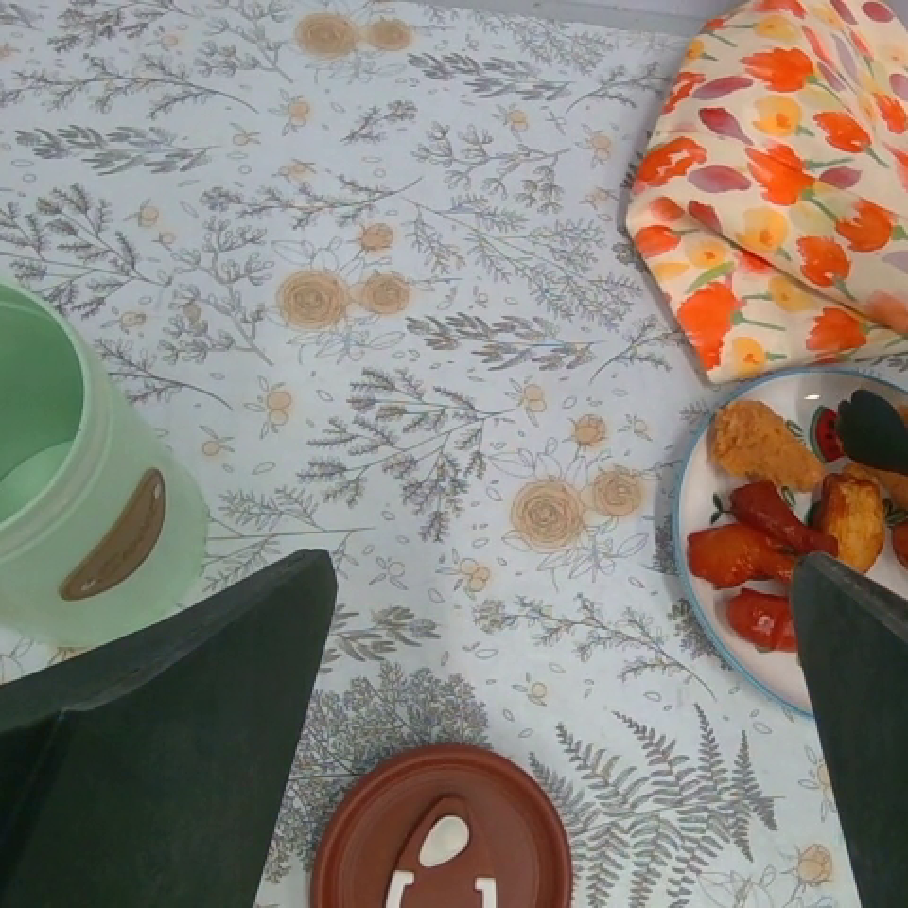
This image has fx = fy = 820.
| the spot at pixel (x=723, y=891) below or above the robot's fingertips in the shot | below |
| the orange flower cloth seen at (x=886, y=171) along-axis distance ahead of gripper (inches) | 14.5 |
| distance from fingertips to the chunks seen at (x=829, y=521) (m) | 0.321 |
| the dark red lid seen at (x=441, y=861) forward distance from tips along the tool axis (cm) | 1.2 |
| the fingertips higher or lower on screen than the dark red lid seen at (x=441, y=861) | higher |
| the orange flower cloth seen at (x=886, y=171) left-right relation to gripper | right |
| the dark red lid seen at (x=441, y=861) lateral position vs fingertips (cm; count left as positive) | 5.6 |
